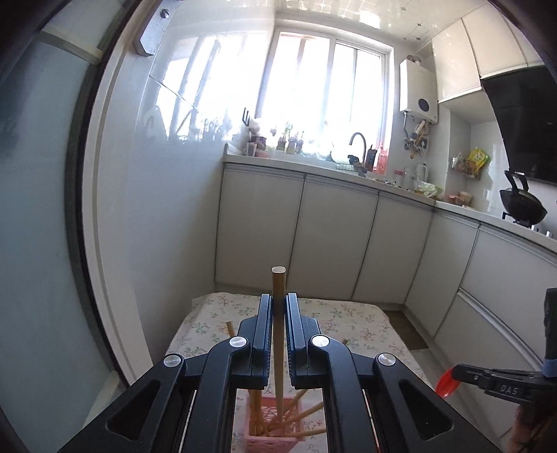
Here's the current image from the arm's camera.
I need the actual distance from pixel [169, 312] to pixel [144, 198], not the on-screen one. 39 cm
Check whether the distance from the camera to pixel [344, 317] is below 88 cm. Yes
Would you say pixel [301, 280] sits under 200 cm away from the camera? Yes
How far off is pixel [305, 278] from whoever took this picture? 116 cm
Pixel [286, 236] is how far from the camera? 109 cm
What is the Euclidean distance between pixel [344, 317] and pixel [305, 278]? 54 cm
